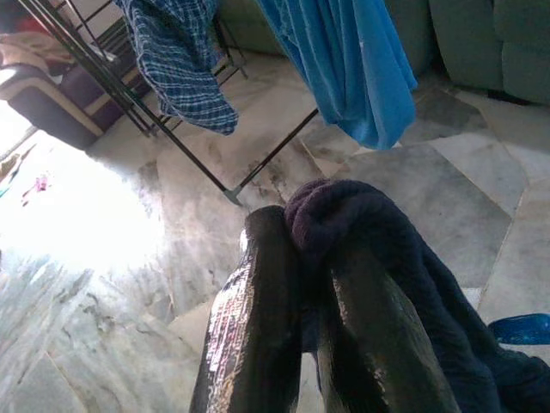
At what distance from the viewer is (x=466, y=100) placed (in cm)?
96.3

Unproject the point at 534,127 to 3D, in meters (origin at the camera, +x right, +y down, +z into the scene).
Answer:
(0.635, -0.193, 0.842)

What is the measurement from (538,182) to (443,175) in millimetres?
197

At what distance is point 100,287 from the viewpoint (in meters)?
1.159

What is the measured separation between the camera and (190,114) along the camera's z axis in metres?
0.479

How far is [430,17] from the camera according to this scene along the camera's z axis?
86.1cm

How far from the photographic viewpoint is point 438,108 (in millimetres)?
986

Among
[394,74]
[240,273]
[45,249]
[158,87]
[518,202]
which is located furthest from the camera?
[45,249]

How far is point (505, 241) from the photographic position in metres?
0.727

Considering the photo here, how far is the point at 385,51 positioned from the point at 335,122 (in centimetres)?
26.3

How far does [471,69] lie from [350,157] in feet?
1.244

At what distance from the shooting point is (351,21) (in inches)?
21.41

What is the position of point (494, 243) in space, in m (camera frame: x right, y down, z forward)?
(0.468, 0.081, 0.734)

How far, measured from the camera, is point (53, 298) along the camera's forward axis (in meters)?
1.238

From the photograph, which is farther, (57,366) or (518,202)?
(57,366)

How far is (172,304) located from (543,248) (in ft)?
2.990

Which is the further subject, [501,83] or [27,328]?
[27,328]

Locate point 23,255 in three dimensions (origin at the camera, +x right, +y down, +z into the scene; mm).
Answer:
(-1100, 213, 1497)

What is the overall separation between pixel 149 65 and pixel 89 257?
1.080 metres

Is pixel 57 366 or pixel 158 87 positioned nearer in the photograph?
pixel 158 87

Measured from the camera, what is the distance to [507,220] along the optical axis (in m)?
0.750

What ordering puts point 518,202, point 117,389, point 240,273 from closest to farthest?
point 240,273 → point 518,202 → point 117,389
